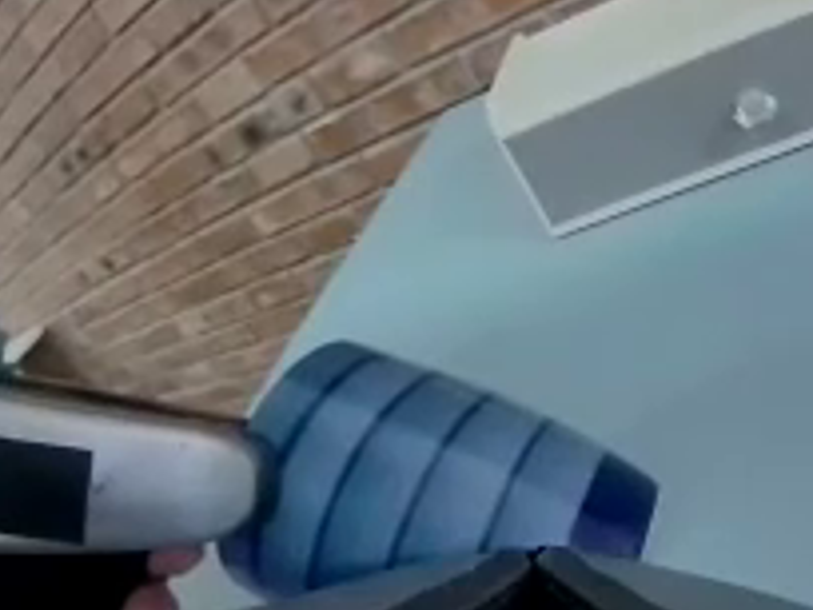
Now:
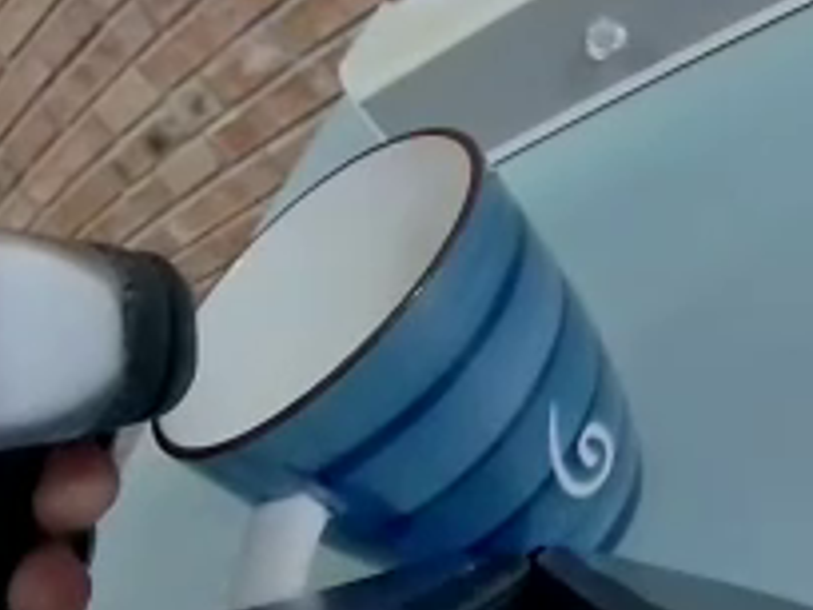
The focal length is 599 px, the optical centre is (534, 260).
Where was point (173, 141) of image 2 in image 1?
[269, 135]
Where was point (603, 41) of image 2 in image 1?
[753, 110]
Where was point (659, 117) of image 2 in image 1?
[797, 191]
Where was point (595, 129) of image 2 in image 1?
[730, 193]
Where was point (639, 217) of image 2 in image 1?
[781, 292]
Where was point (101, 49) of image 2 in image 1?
[209, 37]
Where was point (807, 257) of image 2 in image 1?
out of view
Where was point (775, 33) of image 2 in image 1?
out of view
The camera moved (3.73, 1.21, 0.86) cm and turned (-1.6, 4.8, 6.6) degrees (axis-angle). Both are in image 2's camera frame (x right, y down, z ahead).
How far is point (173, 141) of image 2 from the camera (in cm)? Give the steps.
In image 1: (269, 135)
Lens distortion: too large to triangulate
Estimated depth ≈ 69.5 cm
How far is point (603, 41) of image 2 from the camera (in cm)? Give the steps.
In image 1: (753, 110)
Lens distortion: too large to triangulate
Estimated depth ≈ 26.4 cm
